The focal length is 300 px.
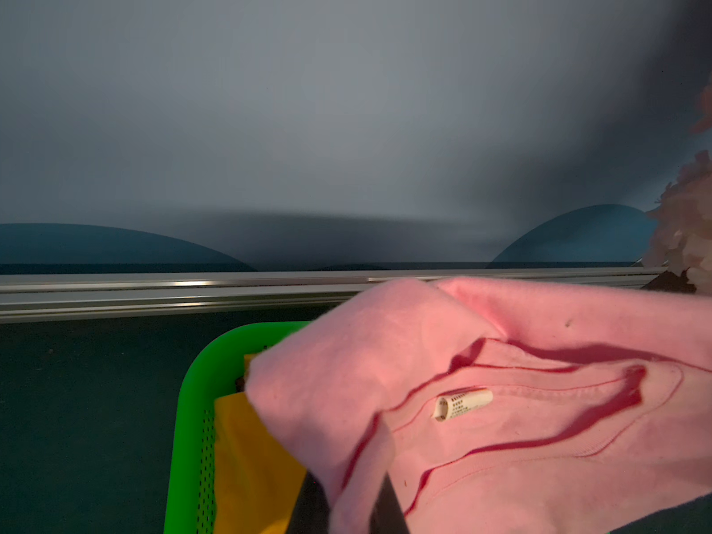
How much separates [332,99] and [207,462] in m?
0.296

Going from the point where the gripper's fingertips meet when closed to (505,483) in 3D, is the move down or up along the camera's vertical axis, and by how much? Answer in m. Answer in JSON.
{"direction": "down", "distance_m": 0.066}

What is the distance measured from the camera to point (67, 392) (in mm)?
291

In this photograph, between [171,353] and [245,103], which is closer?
[245,103]

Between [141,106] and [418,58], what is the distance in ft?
0.670

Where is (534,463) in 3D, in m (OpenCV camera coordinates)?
(0.105, 0.109, 0.174)

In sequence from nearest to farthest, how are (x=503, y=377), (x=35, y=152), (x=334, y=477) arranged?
(x=334, y=477)
(x=503, y=377)
(x=35, y=152)

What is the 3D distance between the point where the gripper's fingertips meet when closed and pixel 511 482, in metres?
0.138

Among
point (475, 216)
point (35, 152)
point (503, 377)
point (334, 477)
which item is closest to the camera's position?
point (334, 477)

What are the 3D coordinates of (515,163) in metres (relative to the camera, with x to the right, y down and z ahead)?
(0.182, -0.110, 0.346)

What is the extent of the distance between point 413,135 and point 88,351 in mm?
394

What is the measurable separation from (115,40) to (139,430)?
307 mm

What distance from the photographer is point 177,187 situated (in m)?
0.274

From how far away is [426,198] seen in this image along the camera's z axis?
14.20 inches

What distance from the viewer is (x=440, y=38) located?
0.222 meters

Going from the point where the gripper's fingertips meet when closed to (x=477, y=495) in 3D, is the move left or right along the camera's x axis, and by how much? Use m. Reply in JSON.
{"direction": "right", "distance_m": 0.071}

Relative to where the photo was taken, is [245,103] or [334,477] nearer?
[334,477]

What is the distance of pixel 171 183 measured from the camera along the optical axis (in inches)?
10.58

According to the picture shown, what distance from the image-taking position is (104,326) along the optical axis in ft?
1.087

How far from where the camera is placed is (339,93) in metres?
0.234

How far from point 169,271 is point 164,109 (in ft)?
0.666

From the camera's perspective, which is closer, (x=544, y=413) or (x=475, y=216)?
(x=544, y=413)

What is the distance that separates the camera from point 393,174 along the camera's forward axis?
0.318m

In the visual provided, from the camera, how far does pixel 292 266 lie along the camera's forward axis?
40.8 centimetres

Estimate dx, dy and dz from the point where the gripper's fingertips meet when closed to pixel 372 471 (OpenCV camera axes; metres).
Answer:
(0.004, -0.007, -0.023)

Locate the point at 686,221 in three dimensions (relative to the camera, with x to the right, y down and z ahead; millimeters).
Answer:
(304, -39, 277)

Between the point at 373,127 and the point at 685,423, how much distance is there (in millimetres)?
283
